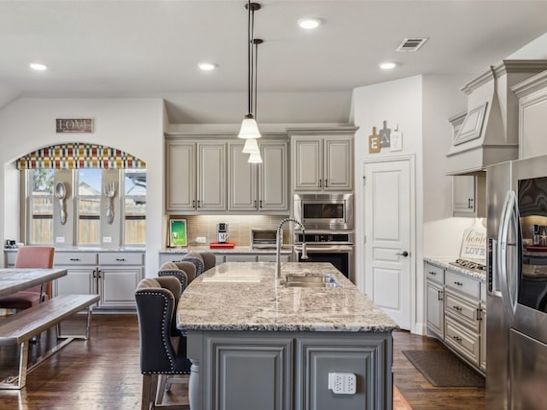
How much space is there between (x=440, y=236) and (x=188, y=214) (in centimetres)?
321

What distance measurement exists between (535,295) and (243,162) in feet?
13.3

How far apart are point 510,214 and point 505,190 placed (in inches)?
8.0

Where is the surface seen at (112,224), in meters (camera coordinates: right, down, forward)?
(-2.29, 0.27, 6.15)

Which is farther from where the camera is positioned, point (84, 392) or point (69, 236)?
point (69, 236)

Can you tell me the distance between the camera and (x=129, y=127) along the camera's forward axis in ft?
18.9

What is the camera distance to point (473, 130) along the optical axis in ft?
11.8

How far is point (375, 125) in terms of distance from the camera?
5.35 metres

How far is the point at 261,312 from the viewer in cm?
224

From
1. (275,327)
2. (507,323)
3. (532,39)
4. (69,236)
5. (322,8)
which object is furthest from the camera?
(69,236)

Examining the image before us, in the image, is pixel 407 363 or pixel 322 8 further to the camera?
pixel 407 363

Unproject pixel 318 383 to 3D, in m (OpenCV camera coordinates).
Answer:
(0.21, 0.84, 2.06)

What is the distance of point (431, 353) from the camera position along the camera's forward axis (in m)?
4.27

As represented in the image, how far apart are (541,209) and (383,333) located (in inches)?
46.4

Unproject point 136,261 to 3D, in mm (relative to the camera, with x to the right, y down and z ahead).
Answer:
(-1803, 749, 5709)

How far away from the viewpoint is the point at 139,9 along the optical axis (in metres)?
3.26

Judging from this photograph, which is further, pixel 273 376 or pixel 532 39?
pixel 532 39

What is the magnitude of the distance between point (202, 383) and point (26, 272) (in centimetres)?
333

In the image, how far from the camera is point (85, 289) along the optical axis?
5665mm

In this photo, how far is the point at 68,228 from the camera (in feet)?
20.0

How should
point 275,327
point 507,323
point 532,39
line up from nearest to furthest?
point 275,327 < point 507,323 < point 532,39

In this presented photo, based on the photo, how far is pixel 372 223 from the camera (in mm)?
5357

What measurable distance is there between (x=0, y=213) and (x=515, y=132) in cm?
599
